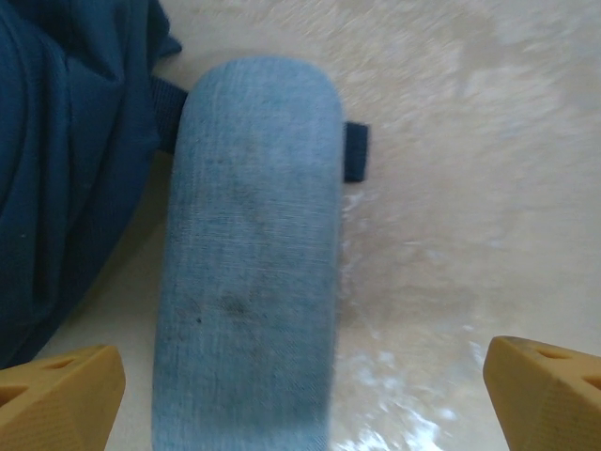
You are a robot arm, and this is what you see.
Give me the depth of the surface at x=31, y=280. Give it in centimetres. 8.8 centimetres
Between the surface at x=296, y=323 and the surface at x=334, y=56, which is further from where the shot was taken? the surface at x=334, y=56
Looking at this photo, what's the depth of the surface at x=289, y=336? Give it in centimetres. 11.4 centimetres
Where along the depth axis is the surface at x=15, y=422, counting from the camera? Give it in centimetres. 6.2 centimetres
